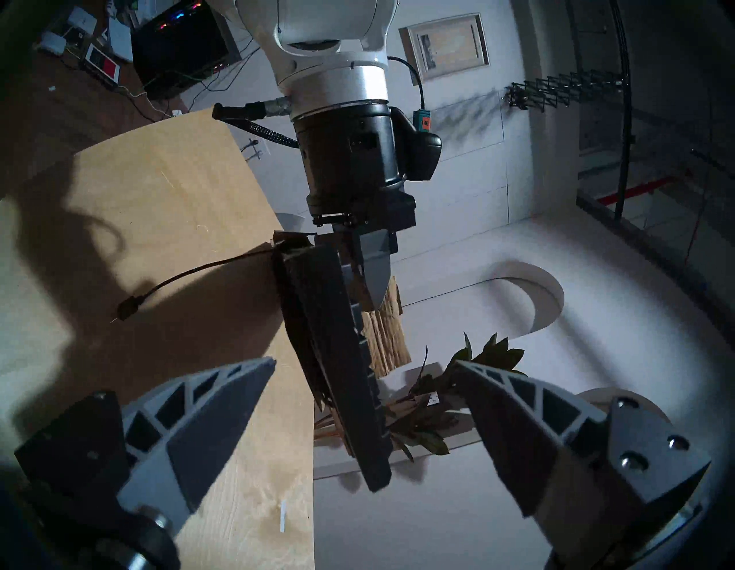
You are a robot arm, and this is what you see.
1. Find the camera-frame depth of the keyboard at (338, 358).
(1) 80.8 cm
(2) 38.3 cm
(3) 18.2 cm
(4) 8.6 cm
(3) 18.2 cm
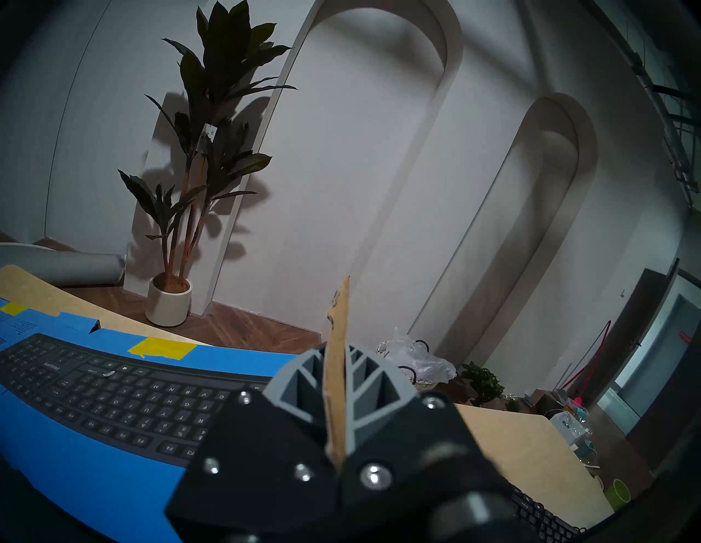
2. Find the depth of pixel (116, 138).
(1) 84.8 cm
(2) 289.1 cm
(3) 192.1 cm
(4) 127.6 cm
(4) 127.6 cm
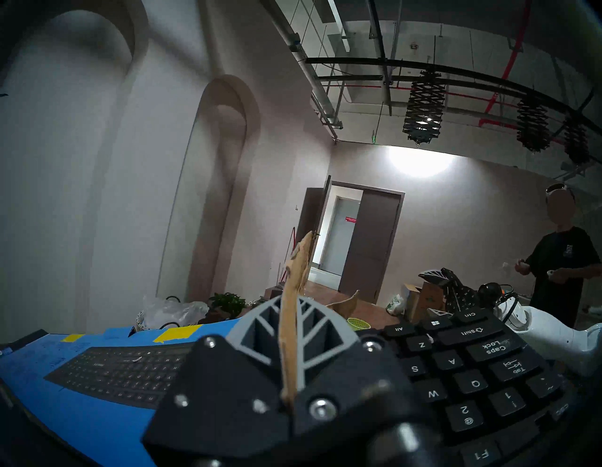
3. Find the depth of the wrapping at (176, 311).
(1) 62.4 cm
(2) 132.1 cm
(2) 132.1 cm
